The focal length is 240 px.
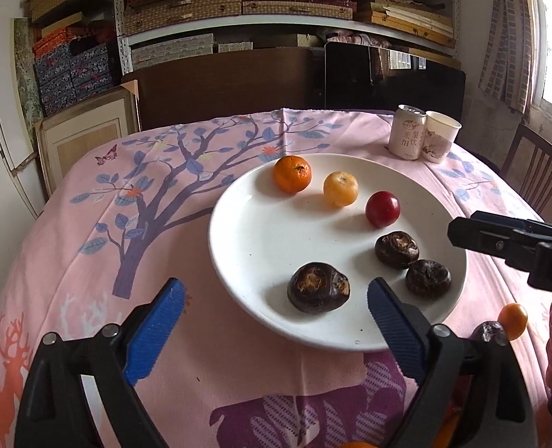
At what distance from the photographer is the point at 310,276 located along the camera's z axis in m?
0.179

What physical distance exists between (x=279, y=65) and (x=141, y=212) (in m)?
0.964

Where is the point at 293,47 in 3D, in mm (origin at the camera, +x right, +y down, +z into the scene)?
(79, -808, 894)

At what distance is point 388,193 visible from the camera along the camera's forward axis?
0.237 meters

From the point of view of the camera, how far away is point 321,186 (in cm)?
30.2

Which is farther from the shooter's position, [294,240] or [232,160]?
[232,160]

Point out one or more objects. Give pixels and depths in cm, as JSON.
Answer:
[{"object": "white plate", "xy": [239, 232], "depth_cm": 23.6}]

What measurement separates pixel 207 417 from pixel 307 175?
25.7 cm

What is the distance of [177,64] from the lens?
84.0 centimetres

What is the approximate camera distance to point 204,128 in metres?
0.466

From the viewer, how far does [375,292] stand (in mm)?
103

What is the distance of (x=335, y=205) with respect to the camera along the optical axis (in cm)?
27.9

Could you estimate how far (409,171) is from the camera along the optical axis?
35.2 cm

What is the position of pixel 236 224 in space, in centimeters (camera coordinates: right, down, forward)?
(-3.9, 0.0, 23.9)

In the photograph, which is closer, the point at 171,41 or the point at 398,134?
the point at 398,134

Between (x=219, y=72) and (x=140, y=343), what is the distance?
43.86 inches

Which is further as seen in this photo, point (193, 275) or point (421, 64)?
point (421, 64)

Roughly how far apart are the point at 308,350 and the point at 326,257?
0.294ft
